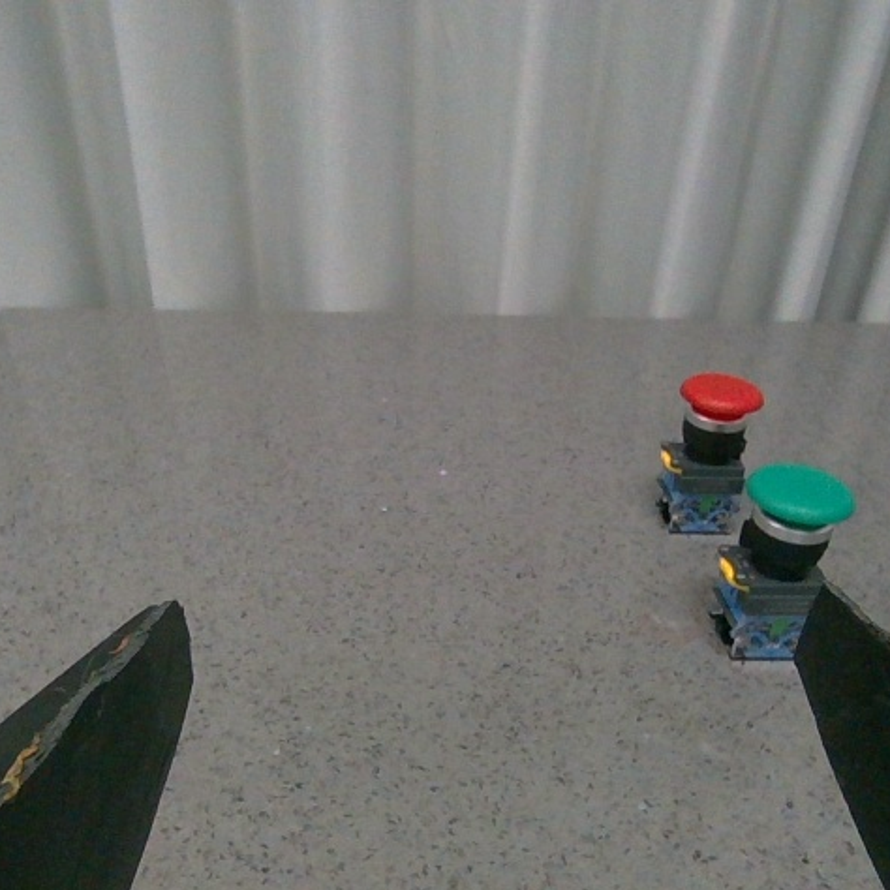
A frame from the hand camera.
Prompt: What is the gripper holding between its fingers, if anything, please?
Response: Nothing, it's open and empty.

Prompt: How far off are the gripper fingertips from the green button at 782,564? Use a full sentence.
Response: Measured at the fingertips, my distance to the green button at 782,564 is 22.9 cm.

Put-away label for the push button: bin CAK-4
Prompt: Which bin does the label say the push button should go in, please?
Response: The label says it should go in bin CAK-4.

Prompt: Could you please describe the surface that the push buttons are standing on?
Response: A speckled grey tabletop.

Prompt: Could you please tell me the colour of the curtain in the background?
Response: The curtain is a pale greyish white.

